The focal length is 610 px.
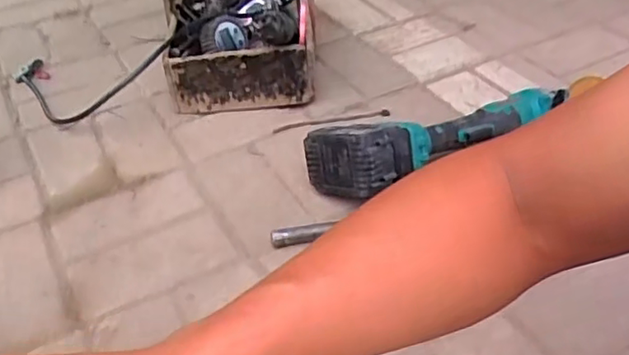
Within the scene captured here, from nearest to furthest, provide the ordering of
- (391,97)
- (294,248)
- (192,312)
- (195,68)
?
(192,312)
(294,248)
(195,68)
(391,97)

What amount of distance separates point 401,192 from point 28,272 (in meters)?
0.523

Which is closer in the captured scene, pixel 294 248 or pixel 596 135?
pixel 596 135

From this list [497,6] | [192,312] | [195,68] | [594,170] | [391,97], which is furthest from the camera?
[497,6]

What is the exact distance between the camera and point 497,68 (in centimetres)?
102.7

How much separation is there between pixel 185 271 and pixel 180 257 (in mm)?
22

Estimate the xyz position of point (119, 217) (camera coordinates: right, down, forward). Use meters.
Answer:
(-0.249, 0.051, 0.767)

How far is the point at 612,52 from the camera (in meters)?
1.050

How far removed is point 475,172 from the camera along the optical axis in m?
0.333

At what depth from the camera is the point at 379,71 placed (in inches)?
40.62

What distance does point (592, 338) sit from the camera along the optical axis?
2.089 feet

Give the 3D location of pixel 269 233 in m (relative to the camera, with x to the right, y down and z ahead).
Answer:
(-0.054, 0.067, 0.732)

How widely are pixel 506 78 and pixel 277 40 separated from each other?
1.283 ft

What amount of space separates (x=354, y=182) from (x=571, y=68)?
0.509m

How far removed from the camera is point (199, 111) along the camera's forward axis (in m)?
0.931

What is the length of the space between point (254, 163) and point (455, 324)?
539 millimetres

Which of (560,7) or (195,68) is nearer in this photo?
(195,68)

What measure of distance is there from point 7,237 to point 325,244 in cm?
56.5

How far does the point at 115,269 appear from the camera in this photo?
0.694 m

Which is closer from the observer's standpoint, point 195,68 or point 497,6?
point 195,68

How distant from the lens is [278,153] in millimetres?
858

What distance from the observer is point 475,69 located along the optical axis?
1.036 meters

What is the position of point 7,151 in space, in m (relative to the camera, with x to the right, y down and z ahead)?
(-0.444, -0.037, 0.861)
